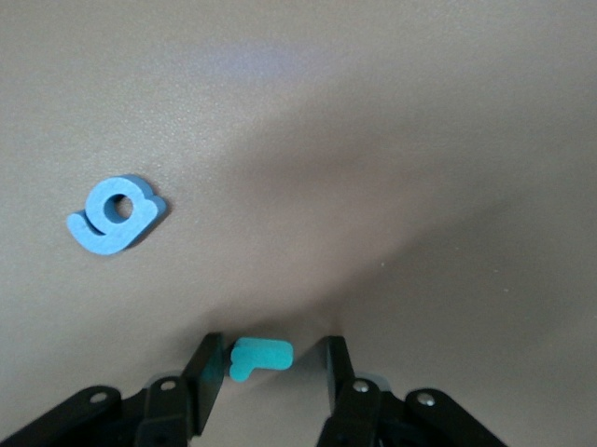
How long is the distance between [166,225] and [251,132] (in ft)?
0.167

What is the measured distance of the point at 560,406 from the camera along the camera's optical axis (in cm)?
16.3

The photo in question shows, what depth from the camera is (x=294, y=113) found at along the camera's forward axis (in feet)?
0.454

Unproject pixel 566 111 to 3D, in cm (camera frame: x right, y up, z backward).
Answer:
(10.3, 4.4, -13.9)

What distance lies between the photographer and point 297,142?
14.0 centimetres

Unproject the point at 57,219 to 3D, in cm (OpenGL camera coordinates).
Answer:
(-9.9, 0.2, -14.5)

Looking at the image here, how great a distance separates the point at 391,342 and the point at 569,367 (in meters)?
0.082

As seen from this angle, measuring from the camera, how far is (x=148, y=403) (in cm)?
10.7

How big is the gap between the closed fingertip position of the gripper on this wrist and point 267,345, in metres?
0.017

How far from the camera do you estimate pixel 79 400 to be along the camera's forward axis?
10.5 centimetres

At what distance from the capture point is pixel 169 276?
150mm

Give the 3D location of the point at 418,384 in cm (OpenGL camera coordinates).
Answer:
(5.2, -7.1, -16.0)

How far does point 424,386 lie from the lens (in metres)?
0.160

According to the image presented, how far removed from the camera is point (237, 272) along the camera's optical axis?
15.0cm

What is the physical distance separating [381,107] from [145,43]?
92 millimetres

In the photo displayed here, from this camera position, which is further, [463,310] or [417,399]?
[463,310]

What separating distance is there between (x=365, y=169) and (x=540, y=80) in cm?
7.5

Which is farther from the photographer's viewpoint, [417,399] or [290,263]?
[290,263]

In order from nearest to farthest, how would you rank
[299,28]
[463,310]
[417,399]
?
1. [417,399]
2. [299,28]
3. [463,310]

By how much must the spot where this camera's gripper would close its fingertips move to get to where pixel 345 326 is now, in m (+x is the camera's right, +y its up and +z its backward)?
(0.030, 0.016, 0.009)

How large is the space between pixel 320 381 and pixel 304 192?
0.276 ft

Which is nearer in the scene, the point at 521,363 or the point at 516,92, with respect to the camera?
the point at 516,92

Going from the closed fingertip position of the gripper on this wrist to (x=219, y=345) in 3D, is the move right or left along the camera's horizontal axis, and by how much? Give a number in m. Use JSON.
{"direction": "left", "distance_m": 0.024}

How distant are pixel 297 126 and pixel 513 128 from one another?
85 millimetres

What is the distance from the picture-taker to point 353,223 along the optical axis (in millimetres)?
146

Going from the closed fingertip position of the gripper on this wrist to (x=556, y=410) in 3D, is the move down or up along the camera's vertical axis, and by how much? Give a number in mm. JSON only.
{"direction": "down", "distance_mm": 25}

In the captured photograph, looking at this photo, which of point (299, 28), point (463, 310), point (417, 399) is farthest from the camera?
point (463, 310)
